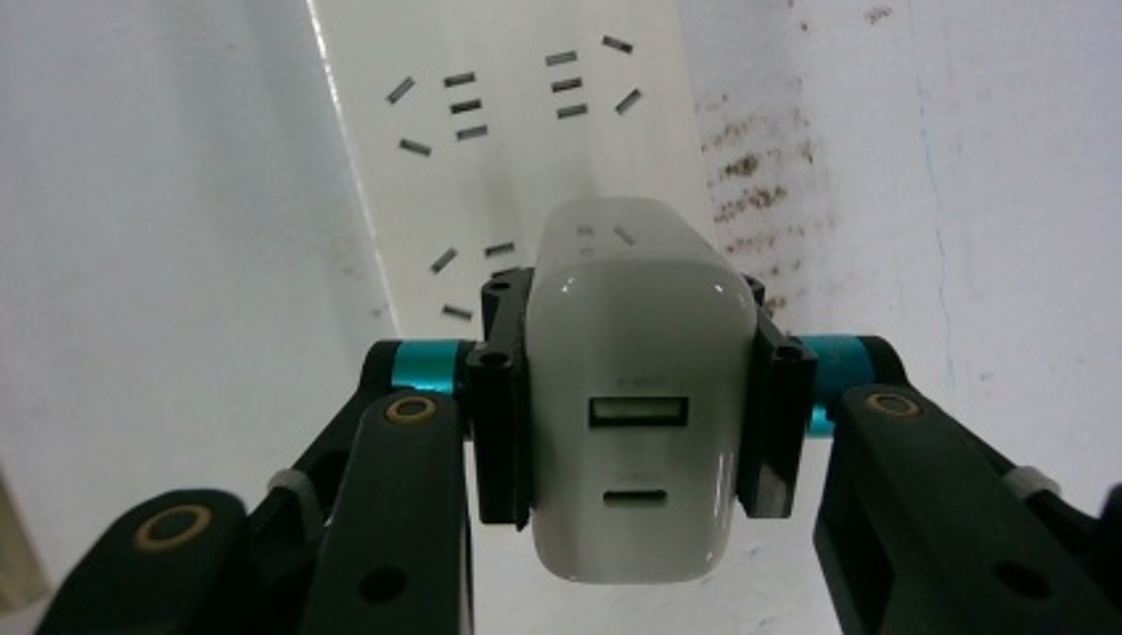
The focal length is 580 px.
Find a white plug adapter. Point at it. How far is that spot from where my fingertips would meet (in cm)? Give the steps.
Where the fingertips would meet: pixel (605, 350), depth ≈ 11.2 cm
White plug adapter: pixel (641, 313), depth ≈ 8.0 cm
Ahead = object depth - fingertip depth = 8.0 - 11.2 = -3.2 cm
Right of the fingertips ≈ 0.2 cm
Down from the fingertips ≈ -0.7 cm
Distance = √(ahead² + right² + down²) = √((-3.2)² + 0.2² + (-0.7)²) = 3.3 cm
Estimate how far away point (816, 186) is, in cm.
17.8
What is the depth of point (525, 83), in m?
0.139
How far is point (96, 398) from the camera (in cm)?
17.1
